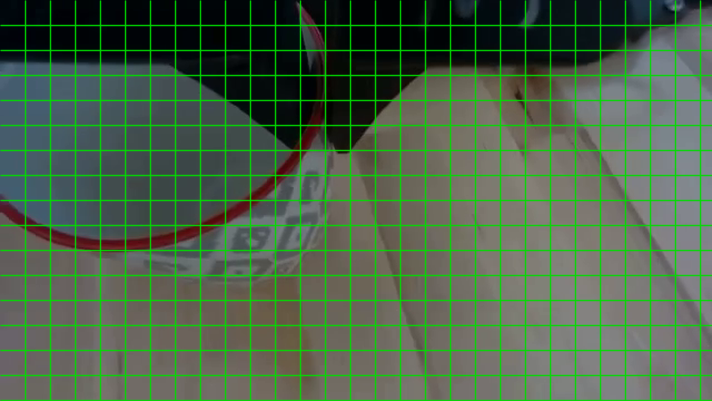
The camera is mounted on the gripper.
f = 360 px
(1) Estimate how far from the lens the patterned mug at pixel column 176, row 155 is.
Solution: 13.9 cm
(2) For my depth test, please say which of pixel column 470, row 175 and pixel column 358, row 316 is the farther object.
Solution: Pixel column 470, row 175
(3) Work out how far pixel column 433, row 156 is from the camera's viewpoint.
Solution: 21.6 cm
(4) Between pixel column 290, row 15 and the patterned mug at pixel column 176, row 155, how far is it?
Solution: 8.5 cm
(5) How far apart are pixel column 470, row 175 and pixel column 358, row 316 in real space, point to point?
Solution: 10.3 cm
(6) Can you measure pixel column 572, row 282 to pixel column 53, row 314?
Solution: 25.7 cm
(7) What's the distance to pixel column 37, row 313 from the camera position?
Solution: 16.7 cm
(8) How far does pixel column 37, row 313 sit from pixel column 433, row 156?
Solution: 21.7 cm
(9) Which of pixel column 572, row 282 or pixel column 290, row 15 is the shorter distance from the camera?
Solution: Pixel column 290, row 15
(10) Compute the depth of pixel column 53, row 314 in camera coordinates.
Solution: 16.7 cm
